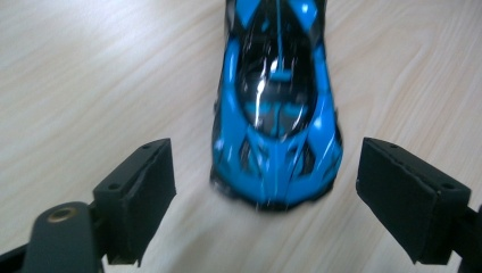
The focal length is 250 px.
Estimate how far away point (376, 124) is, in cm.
15.9
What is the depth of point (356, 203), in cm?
13.7
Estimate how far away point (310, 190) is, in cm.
12.1
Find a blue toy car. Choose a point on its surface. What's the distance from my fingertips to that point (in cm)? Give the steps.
Where the fingertips would meet: at (262, 153), depth: about 11.4 cm
Blue toy car: at (276, 139), depth: about 12.5 cm
Ahead = object depth - fingertip depth = 12.5 - 11.4 = 1.1 cm
Right of the fingertips: about 0.8 cm
Down from the fingertips: about -0.6 cm
Total distance = sqrt(ahead^2 + right^2 + down^2) = sqrt(1.1^2 + 0.8^2 + (-0.6)^2) = 1.5 cm
